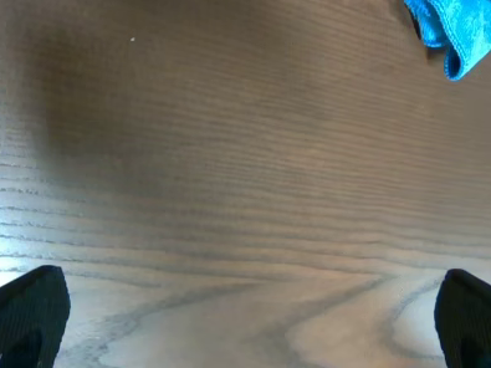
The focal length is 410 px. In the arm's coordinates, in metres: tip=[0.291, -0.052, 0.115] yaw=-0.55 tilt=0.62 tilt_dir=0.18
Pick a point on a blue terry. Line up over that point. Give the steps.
Blue terry: at (464, 21)
Going straight down, the gripper lands at: (129, 196)
Error right in the picture ≈ 0.208 m
Error up in the picture ≈ 0.107 m
Picture right, in the arm's axes = (cos(yaw), sin(yaw)) = (cos(-0.55), sin(-0.55)) = (0.853, -0.523)
Picture up, in the arm's axes = (-sin(yaw), cos(yaw)) = (0.523, 0.853)
Move = error right × picture right + error up × picture up = 0.208 × (0.853, -0.523) + 0.107 × (0.523, 0.853) = (0.233, -0.018) m
New position = tip + move = (0.291, -0.052) + (0.233, -0.018) = (0.524, -0.070) m
Length of the move = √(0.233² + (-0.018)²) = 0.234 m
Already lined up (within 0.02 m)? 0.234 ≥ 0.02, so no
